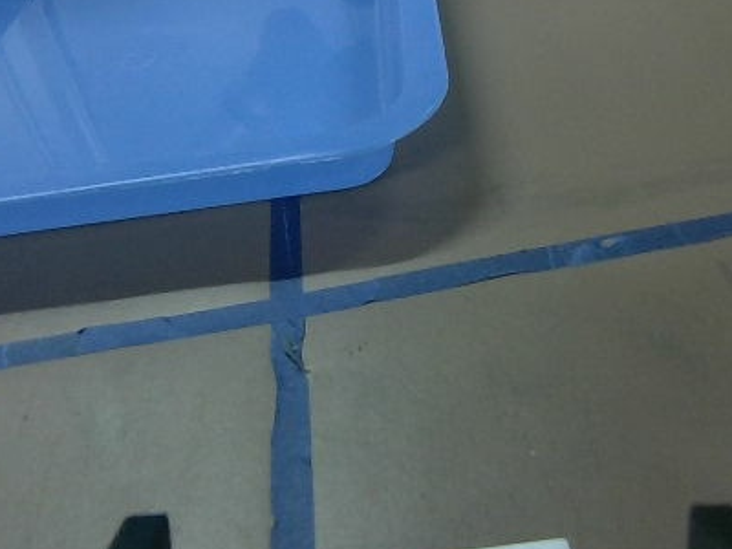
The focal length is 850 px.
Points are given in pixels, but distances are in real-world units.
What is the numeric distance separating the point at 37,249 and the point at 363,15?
0.180 meters

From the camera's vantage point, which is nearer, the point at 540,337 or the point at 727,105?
the point at 540,337

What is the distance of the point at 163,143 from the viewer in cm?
32.5

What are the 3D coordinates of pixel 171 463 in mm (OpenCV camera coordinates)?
(-49, 47, 216)

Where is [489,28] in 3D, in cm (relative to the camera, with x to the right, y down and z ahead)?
(5.2, -10.4, 35.4)

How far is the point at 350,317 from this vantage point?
24.2cm

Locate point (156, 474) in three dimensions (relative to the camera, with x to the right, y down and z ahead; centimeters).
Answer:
(-5.2, 5.0, 21.4)

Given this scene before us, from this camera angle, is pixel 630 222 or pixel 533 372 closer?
pixel 533 372

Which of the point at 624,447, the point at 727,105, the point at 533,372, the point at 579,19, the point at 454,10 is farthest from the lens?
the point at 454,10

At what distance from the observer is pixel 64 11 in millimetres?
438

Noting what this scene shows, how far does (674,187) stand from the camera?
26.0cm

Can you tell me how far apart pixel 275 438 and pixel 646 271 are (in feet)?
0.363

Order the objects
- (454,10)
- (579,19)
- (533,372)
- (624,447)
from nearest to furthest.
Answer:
1. (624,447)
2. (533,372)
3. (579,19)
4. (454,10)

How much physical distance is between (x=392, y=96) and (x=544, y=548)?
16.8 cm

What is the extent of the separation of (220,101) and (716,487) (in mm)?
237

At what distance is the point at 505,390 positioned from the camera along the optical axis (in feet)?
0.705

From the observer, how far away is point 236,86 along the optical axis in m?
0.350

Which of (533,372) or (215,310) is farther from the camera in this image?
(215,310)

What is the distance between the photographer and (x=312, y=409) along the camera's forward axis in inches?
8.69

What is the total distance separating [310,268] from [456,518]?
0.313 feet

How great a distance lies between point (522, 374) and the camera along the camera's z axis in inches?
8.58

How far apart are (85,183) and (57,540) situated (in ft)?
0.341

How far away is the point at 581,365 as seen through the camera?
0.217m
